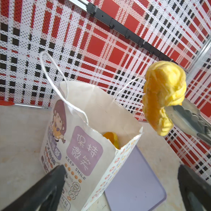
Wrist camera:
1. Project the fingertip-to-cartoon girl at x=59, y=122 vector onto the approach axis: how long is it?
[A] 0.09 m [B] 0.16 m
[B] 0.16 m
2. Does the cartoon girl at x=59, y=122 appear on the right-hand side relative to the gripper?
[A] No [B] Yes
[A] No
